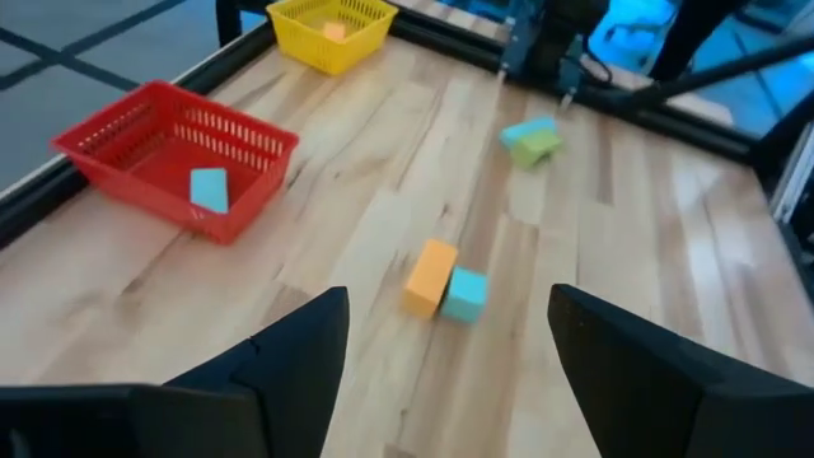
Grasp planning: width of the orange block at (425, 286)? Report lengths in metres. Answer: Maybe 0.029m.
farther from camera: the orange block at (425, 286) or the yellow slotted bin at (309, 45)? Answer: The yellow slotted bin sits farther back.
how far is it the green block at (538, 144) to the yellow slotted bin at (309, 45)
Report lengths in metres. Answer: Straight line: 0.313m.
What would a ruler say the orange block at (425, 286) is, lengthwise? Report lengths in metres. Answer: Around 0.067m, longest side.
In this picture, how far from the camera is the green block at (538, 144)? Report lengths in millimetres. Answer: Somewhere near 498mm.
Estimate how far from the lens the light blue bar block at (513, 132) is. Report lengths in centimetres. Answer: Somewhere near 51.3cm.
